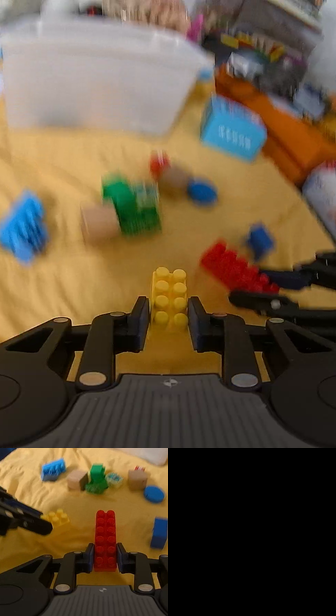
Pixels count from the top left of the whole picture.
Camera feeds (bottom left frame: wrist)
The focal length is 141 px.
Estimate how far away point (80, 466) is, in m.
0.29
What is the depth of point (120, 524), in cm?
20.4
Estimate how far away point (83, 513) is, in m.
0.21
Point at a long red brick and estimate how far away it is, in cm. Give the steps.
Position in the image: (105, 540)
Endpoints: (94, 541), (116, 540)
Size in the image = √((116 - 94)² + (541 - 540)²) = 22 px
True size ≈ 2.0 cm
Distance = focal length × true size / size in the image = 141 × 2.0 / 22 = 12.8 cm
